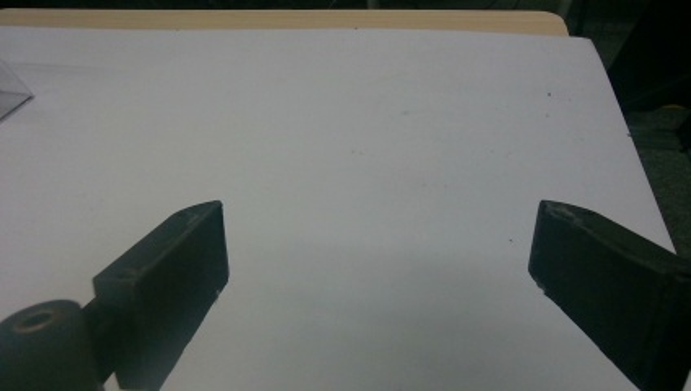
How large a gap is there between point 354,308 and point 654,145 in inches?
48.63

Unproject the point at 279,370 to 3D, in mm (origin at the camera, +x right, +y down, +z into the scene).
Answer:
(-28, 74, 149)

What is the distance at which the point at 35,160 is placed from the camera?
26.0 cm

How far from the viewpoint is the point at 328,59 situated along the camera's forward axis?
0.31 m

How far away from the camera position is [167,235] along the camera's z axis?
7.6 centimetres

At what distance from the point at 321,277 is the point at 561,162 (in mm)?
154

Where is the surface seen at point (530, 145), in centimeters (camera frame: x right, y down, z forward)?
(11.4, -3.0, 21.7)

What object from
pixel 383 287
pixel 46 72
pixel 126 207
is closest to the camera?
pixel 383 287

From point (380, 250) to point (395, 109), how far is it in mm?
115

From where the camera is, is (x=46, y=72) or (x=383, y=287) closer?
(x=383, y=287)

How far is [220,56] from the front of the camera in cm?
33.2

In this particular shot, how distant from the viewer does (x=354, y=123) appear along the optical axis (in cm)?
24.8

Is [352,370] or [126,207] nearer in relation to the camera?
[352,370]

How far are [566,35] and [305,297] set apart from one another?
1.120 feet

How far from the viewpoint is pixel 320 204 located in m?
0.20

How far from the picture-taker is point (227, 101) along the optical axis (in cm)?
28.2

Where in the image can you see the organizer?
(12,85)

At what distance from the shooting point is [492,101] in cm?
24.8
